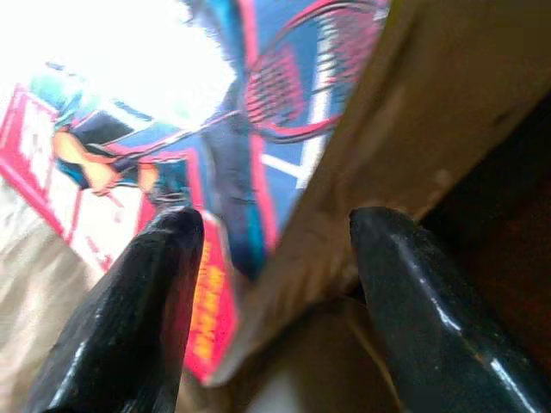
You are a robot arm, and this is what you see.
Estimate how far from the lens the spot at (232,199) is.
~11.6 centimetres
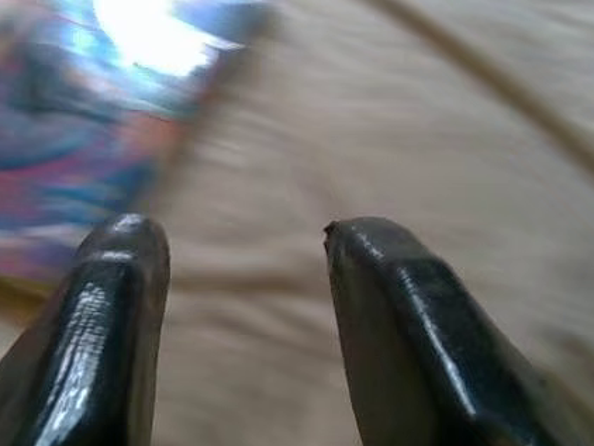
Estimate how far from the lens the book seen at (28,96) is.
~21.3 centimetres
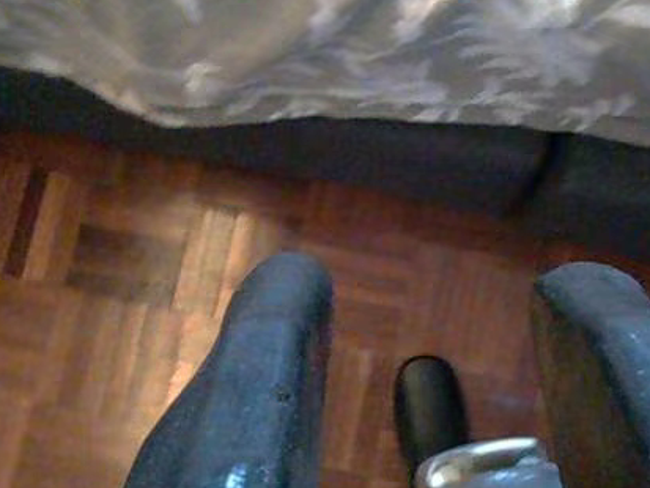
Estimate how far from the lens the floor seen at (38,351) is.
~71.6 centimetres
